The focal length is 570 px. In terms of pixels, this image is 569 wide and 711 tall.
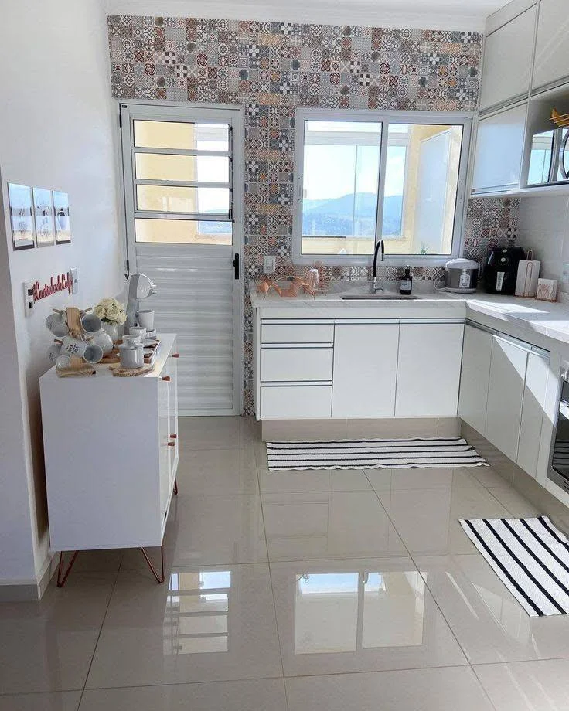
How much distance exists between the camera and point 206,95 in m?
3.79

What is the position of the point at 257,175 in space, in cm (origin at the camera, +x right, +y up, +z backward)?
(-19, 126, -394)

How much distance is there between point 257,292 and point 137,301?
4.49 ft

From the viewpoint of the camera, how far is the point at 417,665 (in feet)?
6.31

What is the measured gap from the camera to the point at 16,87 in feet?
6.66

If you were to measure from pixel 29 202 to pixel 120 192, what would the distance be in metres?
1.86

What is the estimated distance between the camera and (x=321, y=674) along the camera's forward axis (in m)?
1.88

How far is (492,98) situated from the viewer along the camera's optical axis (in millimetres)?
3795

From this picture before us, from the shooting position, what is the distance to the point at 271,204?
3994mm

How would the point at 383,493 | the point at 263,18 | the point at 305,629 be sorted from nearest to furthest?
the point at 305,629 → the point at 383,493 → the point at 263,18

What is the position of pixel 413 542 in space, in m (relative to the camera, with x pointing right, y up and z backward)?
(0.61, -0.88, -2.66)

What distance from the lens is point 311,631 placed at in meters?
2.08

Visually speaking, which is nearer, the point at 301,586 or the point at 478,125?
the point at 301,586

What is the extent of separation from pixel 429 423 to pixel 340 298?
108 centimetres

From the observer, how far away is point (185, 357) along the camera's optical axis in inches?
164

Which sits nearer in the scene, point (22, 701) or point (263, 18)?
point (22, 701)

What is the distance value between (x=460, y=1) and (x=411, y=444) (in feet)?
9.40

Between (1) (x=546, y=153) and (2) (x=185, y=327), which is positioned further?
(2) (x=185, y=327)

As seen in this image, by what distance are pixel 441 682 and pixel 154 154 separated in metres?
3.49

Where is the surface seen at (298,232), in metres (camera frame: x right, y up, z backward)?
(0.10, 0.88, -4.06)

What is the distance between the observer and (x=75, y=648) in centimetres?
197

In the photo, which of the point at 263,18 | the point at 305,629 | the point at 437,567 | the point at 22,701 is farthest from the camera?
the point at 263,18

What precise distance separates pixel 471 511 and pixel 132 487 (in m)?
1.77
